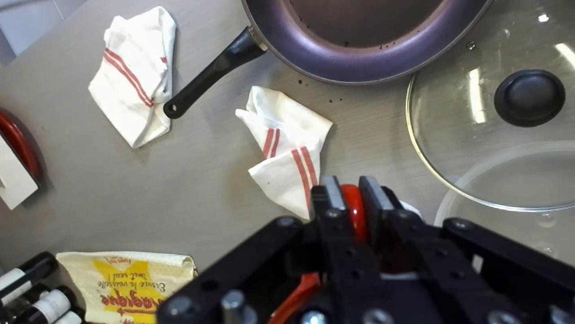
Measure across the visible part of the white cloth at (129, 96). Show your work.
Actual size ~ 24.5 cm
Opposite edges: (127, 142), (134, 16)
Size in the image = sqrt((134 - 127)**2 + (142 - 16)**2) = 126 px
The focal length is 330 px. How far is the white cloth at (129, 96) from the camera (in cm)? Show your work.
Distance = focal length * actual size / size in the image = 330 * 24.5 / 126 = 64.2 cm
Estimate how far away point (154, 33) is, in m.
0.567
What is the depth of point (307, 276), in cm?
12.0
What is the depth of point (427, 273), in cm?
9.3
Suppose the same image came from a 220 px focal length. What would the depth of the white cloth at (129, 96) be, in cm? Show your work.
Distance = focal length * actual size / size in the image = 220 * 24.5 / 126 = 42.8 cm
